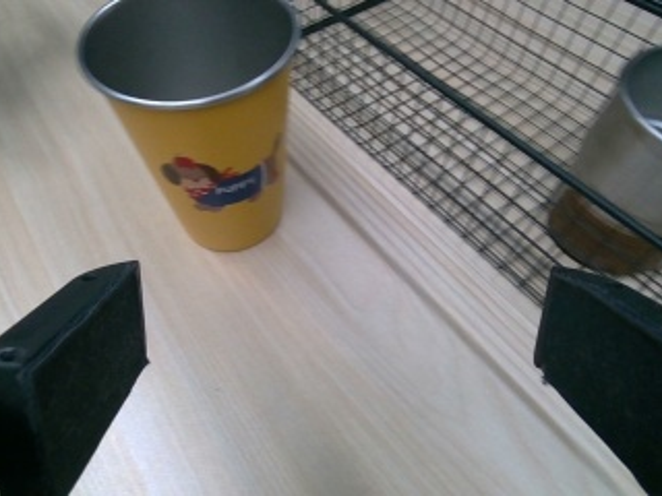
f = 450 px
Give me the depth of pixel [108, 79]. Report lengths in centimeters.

17.8 cm.

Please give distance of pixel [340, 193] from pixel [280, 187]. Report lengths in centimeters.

5.4 cm.

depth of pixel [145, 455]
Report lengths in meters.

0.190 m.

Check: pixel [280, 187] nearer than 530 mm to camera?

Yes.

